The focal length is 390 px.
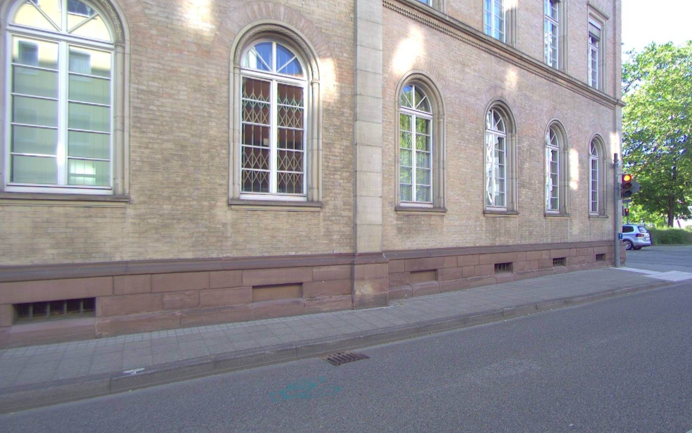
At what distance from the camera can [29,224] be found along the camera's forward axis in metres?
4.95

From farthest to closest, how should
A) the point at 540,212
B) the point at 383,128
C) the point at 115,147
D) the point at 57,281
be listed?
the point at 540,212, the point at 383,128, the point at 115,147, the point at 57,281

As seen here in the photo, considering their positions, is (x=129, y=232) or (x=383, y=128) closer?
(x=129, y=232)

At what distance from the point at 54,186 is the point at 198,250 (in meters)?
1.97

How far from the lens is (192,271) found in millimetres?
5727

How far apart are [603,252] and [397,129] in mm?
10227

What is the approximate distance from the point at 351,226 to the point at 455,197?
3256mm

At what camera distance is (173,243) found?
5660 mm

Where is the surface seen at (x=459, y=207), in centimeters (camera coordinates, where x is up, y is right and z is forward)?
(19, 271, 910)

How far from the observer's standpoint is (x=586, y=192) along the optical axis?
13609mm

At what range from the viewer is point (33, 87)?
18.2 feet

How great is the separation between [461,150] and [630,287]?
5450mm

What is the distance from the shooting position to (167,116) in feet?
18.5

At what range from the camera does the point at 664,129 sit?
2830cm

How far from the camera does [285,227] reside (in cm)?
641

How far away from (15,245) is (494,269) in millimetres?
9469

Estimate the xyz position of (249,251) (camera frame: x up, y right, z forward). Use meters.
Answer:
(-0.53, -1.51, 6.15)

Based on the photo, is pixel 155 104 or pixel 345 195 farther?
pixel 345 195

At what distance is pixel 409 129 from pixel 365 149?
1.97m

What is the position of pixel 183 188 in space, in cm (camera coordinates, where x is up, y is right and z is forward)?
(39, -238, 573)

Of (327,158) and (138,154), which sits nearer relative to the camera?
(138,154)

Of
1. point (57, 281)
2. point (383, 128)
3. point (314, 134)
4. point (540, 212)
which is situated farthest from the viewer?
point (540, 212)

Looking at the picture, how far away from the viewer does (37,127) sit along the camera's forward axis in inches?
215
